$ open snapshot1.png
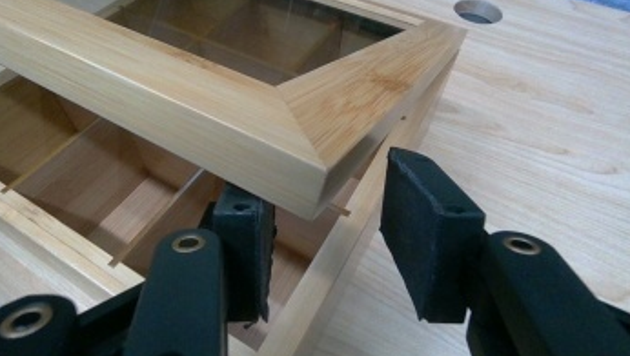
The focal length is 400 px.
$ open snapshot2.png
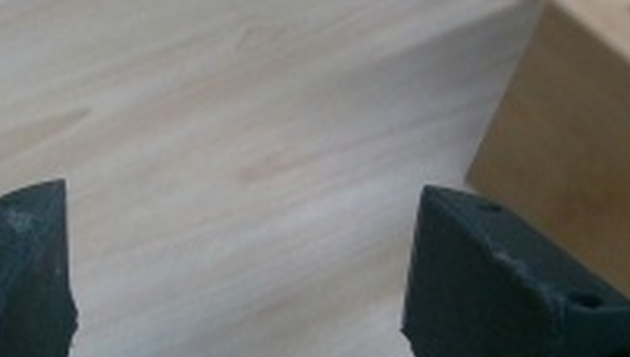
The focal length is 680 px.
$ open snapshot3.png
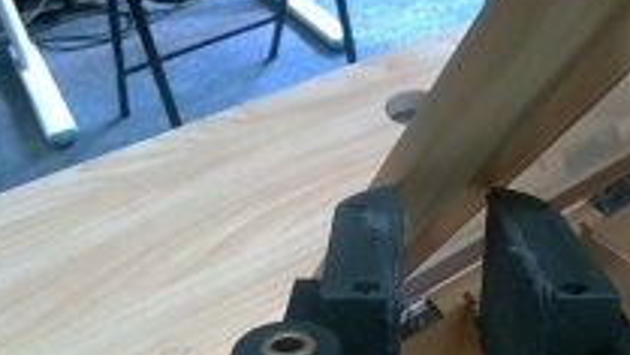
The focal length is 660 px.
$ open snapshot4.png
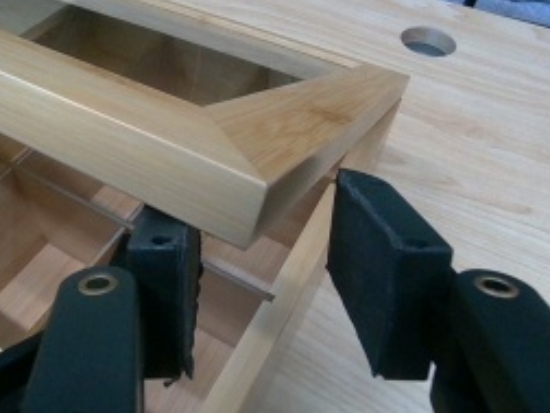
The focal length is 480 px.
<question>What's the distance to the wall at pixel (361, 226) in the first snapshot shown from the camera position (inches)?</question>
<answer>6.8 inches</answer>
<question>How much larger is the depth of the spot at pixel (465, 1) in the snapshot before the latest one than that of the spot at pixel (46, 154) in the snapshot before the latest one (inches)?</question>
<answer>17.0 inches</answer>
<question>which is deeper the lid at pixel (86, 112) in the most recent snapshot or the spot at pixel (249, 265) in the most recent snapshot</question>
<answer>the spot at pixel (249, 265) in the most recent snapshot</answer>
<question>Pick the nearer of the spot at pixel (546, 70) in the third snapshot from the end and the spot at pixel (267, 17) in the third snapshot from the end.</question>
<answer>the spot at pixel (546, 70) in the third snapshot from the end</answer>
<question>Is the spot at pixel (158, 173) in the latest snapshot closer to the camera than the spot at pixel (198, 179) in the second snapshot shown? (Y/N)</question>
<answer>Y</answer>
